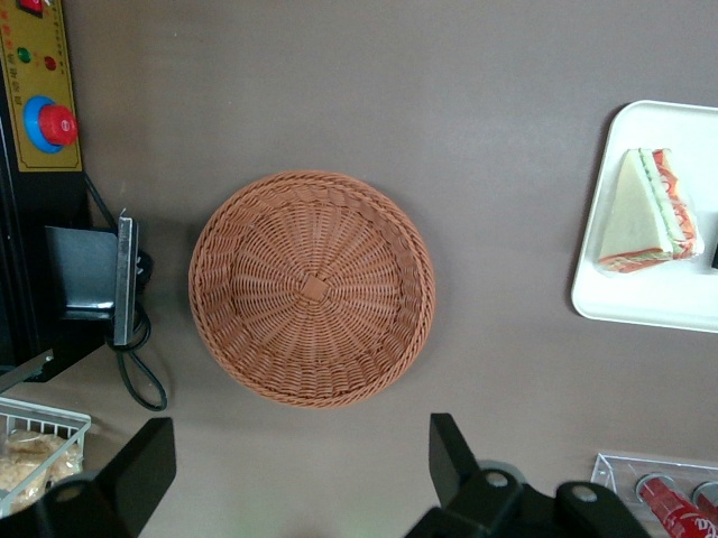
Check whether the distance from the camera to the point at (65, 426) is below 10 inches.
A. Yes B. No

B

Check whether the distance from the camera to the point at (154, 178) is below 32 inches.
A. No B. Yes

B

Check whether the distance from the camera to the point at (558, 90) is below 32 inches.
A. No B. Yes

B

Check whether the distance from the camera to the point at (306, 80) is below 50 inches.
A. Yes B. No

A

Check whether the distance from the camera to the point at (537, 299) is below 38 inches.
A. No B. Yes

B

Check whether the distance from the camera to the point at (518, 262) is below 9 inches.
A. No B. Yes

A

